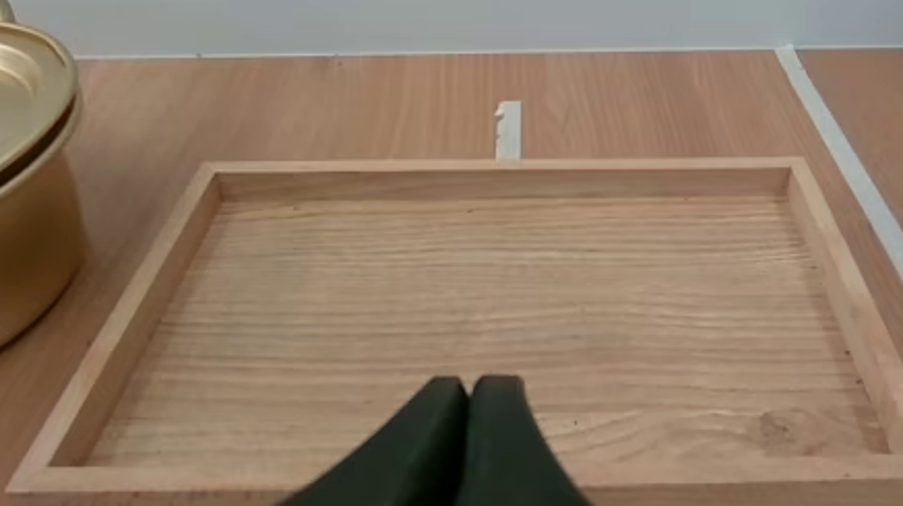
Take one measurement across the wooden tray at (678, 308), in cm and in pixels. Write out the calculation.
Physical size ≈ 26.1 cm
Edge pixels: (87, 353), (891, 341)
Size in the image = √((891 - 87)² + (353 - 341)²) = 804 px
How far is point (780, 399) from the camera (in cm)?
26.0
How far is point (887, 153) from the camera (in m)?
0.391
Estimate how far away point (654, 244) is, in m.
0.322
